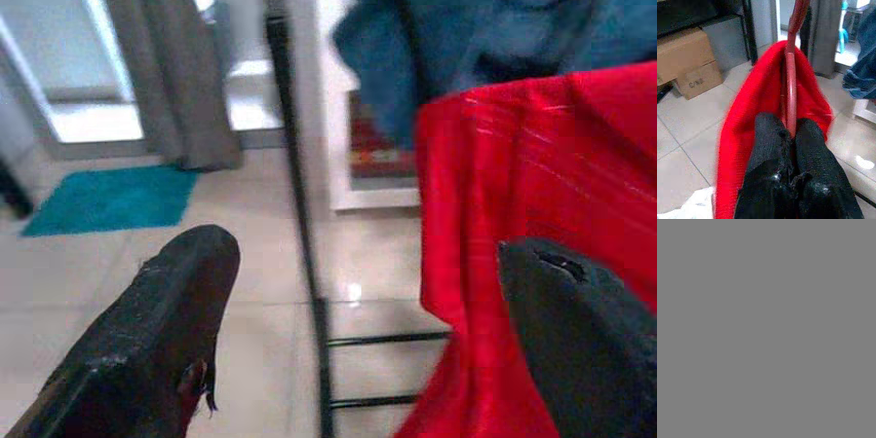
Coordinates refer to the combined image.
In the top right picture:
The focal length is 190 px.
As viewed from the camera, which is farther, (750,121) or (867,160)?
(867,160)

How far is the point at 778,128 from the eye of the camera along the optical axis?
7.9cm

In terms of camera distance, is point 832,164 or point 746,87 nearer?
point 832,164

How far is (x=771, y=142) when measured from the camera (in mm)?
69

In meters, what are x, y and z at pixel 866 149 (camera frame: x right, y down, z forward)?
(0.488, 0.198, 0.894)

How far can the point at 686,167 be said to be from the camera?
0.95 meters

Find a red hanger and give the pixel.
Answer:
(790,68)

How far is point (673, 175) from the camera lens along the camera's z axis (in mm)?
928

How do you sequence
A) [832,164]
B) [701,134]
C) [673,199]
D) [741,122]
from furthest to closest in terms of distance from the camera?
[701,134] > [673,199] > [741,122] > [832,164]

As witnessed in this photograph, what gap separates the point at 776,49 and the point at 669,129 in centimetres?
123.1

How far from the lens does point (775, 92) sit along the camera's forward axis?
12.0 centimetres

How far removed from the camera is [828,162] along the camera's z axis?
0.06 metres

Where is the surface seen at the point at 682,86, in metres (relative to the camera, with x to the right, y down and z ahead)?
(-0.580, -0.163, 1.302)

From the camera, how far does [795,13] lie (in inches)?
3.47

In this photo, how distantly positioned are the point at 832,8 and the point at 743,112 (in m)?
1.16

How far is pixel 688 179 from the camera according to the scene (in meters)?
0.90

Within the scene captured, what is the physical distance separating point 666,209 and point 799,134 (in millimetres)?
951

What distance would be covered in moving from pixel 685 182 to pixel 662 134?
407 mm
